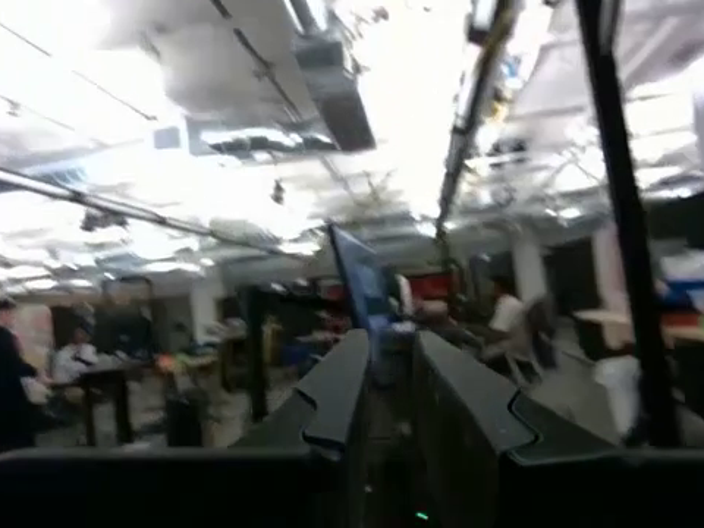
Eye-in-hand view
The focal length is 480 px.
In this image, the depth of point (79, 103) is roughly 349.5 centimeters.
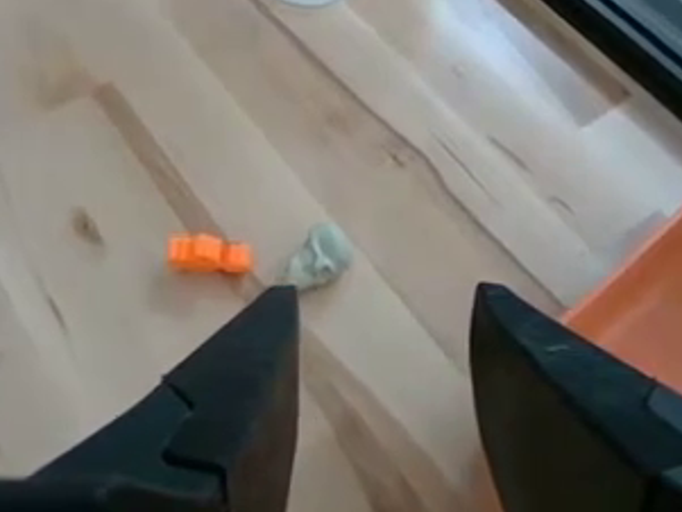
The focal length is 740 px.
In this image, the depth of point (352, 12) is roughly 39.1 centimeters.
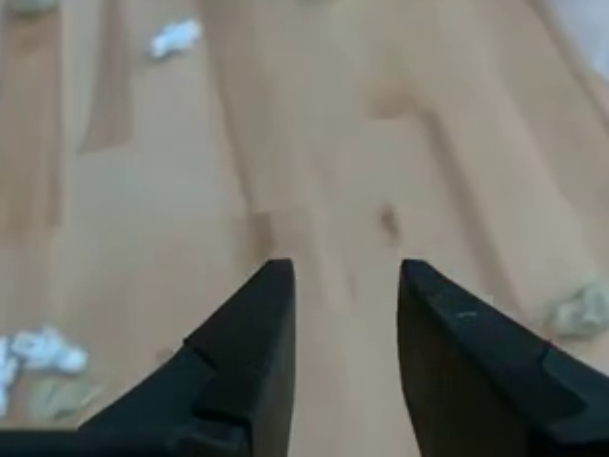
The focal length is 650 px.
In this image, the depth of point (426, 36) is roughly 40.8 centimeters.
